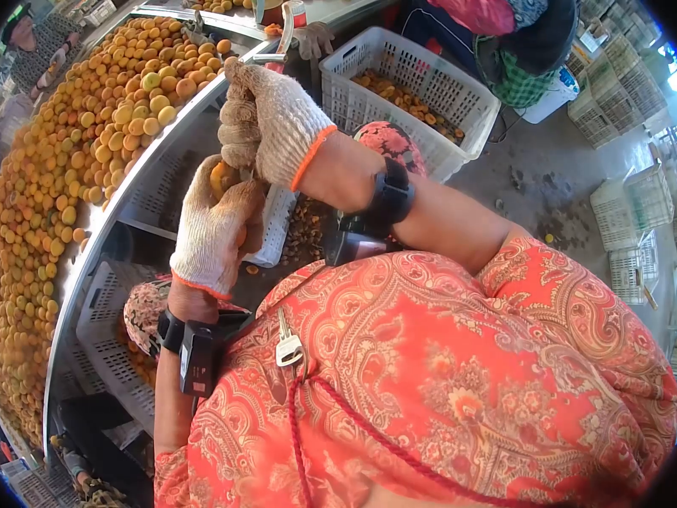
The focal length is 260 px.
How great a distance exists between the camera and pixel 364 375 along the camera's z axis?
136 mm

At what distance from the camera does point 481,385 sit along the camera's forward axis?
10.1cm

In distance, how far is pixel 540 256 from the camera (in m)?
0.168

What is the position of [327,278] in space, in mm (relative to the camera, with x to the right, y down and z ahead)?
(-9, 19, 204)

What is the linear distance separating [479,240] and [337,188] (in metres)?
0.137

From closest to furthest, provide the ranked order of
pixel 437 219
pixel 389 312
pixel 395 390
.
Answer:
pixel 395 390 → pixel 389 312 → pixel 437 219

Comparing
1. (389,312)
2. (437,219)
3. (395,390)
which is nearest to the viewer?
(395,390)

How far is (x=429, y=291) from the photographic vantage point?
0.161 metres

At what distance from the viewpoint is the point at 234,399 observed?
15.8 cm

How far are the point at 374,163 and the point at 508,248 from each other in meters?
0.147

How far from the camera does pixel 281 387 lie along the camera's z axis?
16.3 cm

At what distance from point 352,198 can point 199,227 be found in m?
0.126

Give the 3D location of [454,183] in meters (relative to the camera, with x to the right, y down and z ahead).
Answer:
(0.446, -0.266, 0.894)

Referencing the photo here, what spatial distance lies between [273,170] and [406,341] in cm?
15.5

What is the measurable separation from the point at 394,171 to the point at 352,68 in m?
0.831

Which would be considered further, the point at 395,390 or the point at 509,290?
the point at 509,290

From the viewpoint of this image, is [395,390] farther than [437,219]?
No

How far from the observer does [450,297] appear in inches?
6.07

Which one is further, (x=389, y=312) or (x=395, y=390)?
(x=389, y=312)

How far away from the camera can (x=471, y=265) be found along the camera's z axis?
0.219m

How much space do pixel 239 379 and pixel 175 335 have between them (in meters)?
0.081

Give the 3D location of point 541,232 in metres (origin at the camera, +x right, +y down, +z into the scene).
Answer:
(0.909, -0.090, 0.896)

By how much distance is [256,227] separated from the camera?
23.9 centimetres
